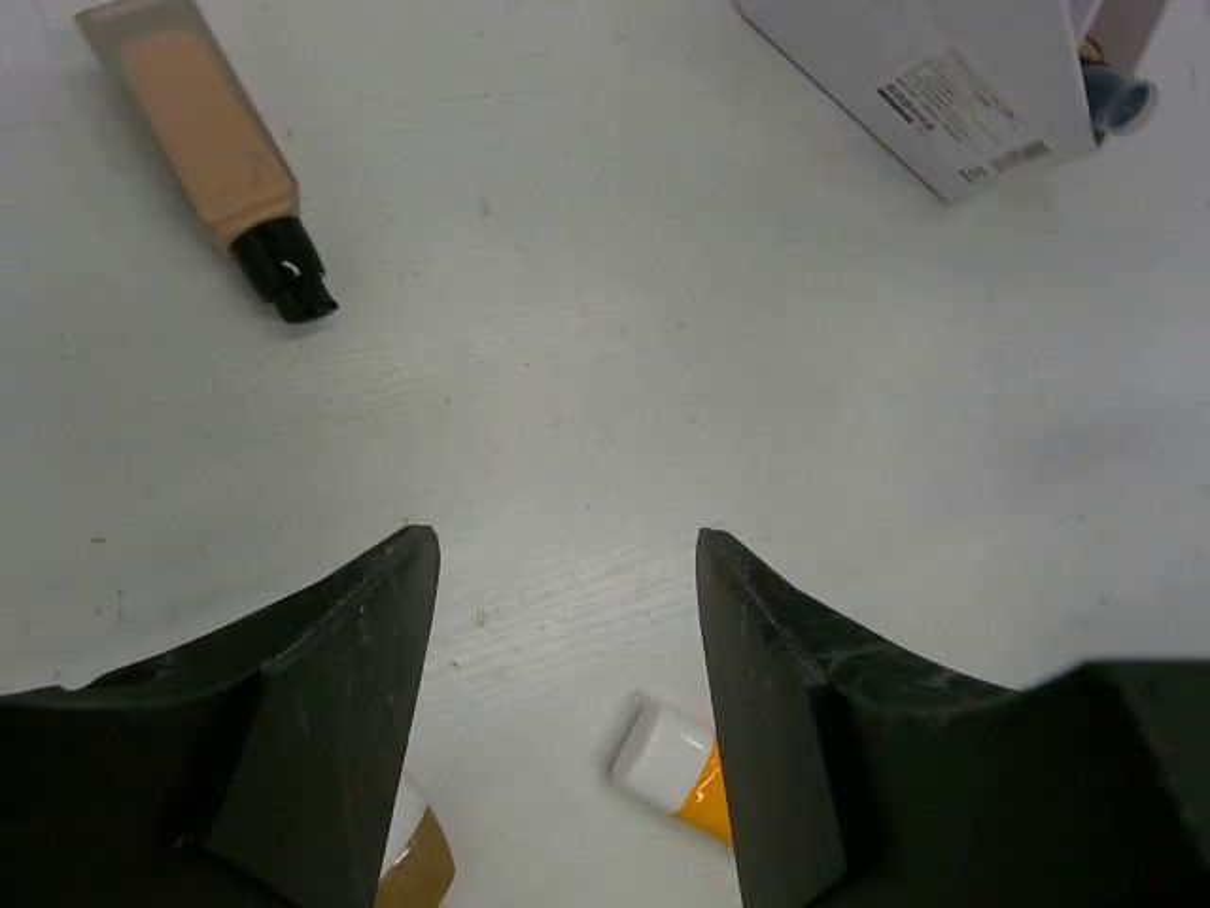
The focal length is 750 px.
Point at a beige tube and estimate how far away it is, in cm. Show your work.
Pixel: (199, 114)
Edges: (177, 179), (265, 128)
Size in the image = √((265 - 177)² + (179 - 128)²) = 102 px
Physical size ≈ 3.0 cm
Depth = focal length · physical size / size in the image = 750 · 3.0 / 102 = 22.1 cm
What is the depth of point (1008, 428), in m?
0.363
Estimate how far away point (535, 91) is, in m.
0.279
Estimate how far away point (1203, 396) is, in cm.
41.4
